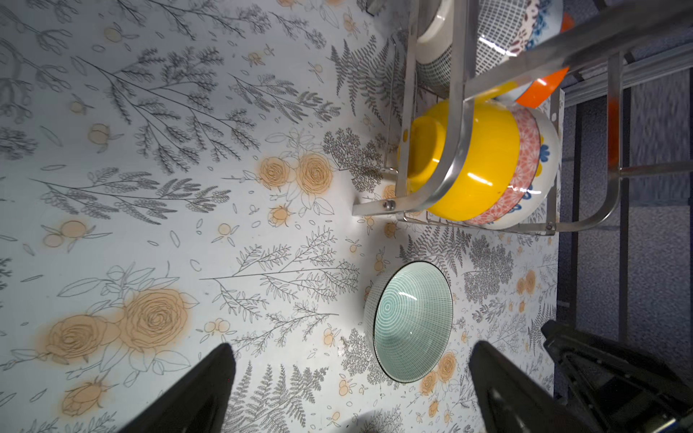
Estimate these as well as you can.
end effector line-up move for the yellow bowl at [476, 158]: 10 centimeters right / 4 centimeters up
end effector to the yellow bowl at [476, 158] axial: 13 centimeters
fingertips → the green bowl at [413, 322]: 24 centimeters
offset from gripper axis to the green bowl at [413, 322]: 8 centimeters right / 17 centimeters down
